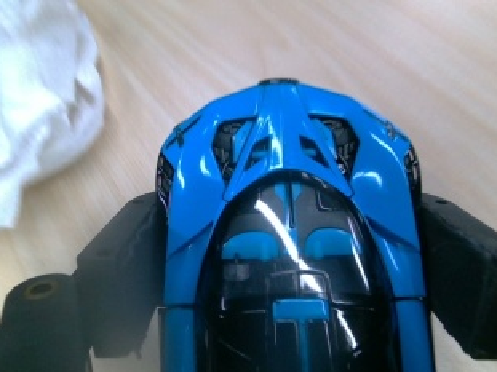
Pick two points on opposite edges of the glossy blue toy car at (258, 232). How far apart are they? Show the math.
Physical size ≈ 5.4 cm
Endpoints: (168, 236), (416, 227)
Size in the image = √((416 - 168)² + (236 - 227)²) = 248 px
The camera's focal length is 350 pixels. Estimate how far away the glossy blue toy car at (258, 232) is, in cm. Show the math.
Distance = focal length · physical size / size in the image = 350 · 5.4 / 248 = 7.6 cm
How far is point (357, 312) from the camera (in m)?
0.069
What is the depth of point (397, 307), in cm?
7.1
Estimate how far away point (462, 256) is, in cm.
7.1
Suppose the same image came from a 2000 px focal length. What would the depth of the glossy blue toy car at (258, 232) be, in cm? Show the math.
Distance = focal length · physical size / size in the image = 2000 · 5.4 / 248 = 43.5 cm
